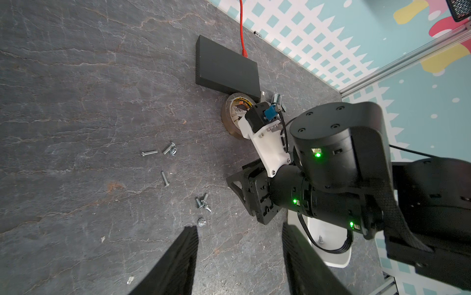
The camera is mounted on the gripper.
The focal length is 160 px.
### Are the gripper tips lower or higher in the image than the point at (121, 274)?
higher

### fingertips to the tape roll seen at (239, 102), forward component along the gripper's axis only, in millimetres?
314

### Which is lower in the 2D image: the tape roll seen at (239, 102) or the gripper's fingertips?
the gripper's fingertips

